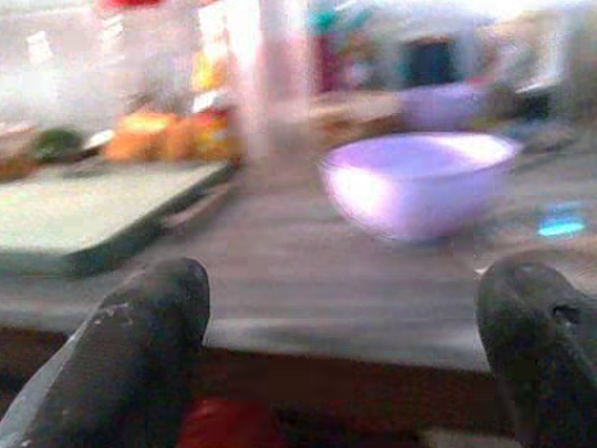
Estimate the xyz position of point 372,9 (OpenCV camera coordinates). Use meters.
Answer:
(0.122, -0.347, 0.865)

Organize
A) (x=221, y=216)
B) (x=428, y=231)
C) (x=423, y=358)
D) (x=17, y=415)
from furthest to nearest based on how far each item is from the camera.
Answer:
(x=221, y=216) > (x=428, y=231) > (x=423, y=358) > (x=17, y=415)

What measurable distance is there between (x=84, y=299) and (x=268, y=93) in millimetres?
332

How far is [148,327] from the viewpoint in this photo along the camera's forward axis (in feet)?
0.234

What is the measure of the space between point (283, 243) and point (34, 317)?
0.584 ft

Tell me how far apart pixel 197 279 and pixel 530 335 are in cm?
5.7

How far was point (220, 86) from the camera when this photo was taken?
0.624 m

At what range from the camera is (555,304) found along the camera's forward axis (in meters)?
0.076

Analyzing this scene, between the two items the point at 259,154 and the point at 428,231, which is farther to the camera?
the point at 259,154

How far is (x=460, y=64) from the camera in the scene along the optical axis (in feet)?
2.664

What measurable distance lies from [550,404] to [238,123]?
584 millimetres

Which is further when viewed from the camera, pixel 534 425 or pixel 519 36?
pixel 519 36

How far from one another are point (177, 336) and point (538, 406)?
5.6cm

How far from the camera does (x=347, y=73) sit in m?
0.861

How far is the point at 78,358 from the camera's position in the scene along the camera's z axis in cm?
6.4

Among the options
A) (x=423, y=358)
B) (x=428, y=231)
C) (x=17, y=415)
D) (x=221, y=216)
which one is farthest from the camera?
(x=221, y=216)

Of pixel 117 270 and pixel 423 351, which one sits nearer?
pixel 423 351

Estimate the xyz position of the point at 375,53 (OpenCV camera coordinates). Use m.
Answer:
(0.124, -0.272, 0.851)

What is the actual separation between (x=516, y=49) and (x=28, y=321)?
0.726m

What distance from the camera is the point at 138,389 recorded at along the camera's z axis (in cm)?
6.5

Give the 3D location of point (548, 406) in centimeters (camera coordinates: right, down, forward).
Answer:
(3.6, 2.6, 7.2)

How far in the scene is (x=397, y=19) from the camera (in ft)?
2.807

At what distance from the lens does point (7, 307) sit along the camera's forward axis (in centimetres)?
35.6
